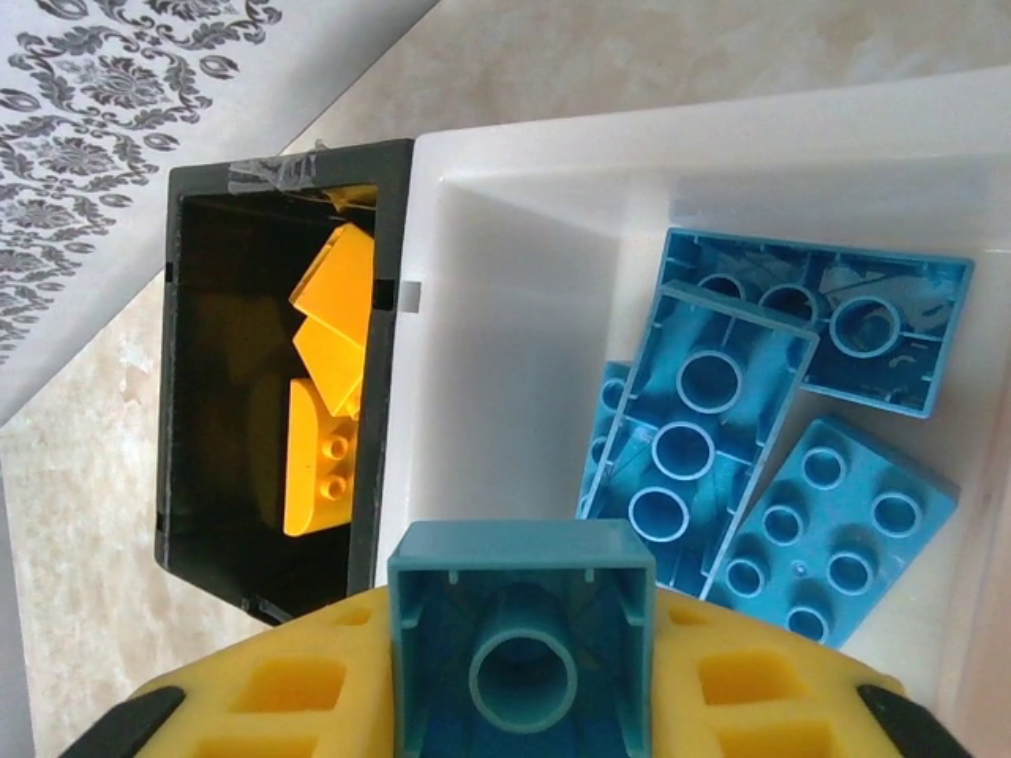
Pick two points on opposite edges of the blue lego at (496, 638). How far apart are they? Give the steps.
Real size ≈ 3.0 cm
Edge pixels: (394, 638), (651, 638)
Size in pixels = 651 - 394 = 257 px
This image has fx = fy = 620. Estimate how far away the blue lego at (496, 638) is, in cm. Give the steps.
Distance from the camera = focal length · real size / size in pixels = 620 · 3.0 / 257 = 7.2 cm
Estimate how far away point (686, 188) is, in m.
0.109
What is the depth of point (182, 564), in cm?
22.6
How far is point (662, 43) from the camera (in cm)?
18.1
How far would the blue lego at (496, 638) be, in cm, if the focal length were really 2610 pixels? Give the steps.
Distance from the camera = focal length · real size / size in pixels = 2610 · 3.0 / 257 = 30.5 cm
